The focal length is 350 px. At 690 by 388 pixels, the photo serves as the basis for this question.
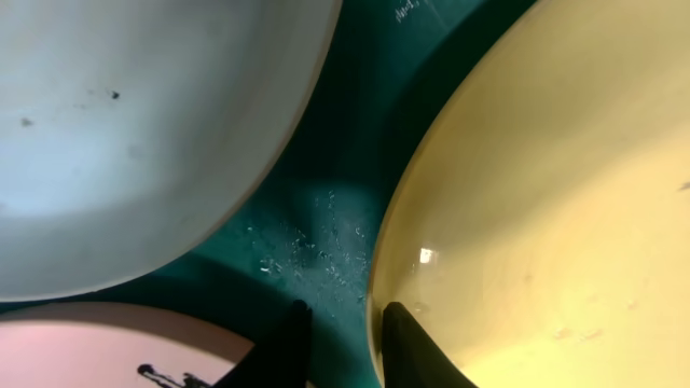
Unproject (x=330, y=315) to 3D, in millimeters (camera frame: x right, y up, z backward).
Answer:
(-5, -40, -116)

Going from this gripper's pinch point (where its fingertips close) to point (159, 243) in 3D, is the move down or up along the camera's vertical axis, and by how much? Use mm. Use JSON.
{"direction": "up", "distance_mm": 22}

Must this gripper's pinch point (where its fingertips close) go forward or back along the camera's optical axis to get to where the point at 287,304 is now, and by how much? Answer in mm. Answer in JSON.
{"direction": "forward", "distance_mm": 19}

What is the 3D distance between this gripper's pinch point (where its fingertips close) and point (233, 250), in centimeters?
3.8

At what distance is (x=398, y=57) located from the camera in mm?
82

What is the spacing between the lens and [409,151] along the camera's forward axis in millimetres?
91

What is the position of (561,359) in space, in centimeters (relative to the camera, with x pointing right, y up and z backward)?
(7.4, -5.7, -12.0)

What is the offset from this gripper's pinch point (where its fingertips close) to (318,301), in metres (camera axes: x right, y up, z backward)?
(-0.008, -0.001, -0.018)

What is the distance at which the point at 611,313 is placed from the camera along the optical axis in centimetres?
11.1

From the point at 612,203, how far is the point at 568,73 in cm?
4.0

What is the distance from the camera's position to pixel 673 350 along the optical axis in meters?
0.120

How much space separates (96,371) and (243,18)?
5.04 inches

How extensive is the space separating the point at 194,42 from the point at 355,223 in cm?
6.0

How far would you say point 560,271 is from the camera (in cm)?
10.3

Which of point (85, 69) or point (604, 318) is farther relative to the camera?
point (604, 318)

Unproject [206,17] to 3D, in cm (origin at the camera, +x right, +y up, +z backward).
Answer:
(-3.0, 3.9, -7.6)

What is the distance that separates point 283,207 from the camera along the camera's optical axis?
9.9 cm

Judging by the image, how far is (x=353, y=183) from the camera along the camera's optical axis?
0.095 metres

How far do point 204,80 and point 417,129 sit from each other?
5.3 centimetres

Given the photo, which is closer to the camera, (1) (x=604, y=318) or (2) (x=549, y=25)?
(2) (x=549, y=25)

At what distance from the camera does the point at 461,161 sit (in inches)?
3.48

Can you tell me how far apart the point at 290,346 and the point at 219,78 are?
61 millimetres

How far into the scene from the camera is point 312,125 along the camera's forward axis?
0.089 meters

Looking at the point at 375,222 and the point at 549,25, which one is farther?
the point at 375,222

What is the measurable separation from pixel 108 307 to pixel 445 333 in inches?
4.21
